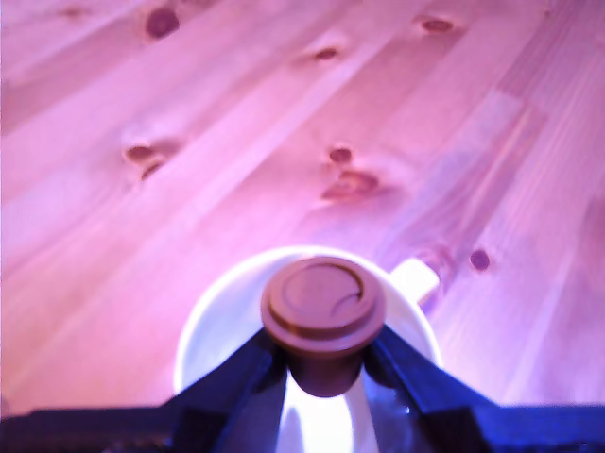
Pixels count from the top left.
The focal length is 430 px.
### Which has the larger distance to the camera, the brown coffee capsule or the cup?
the cup

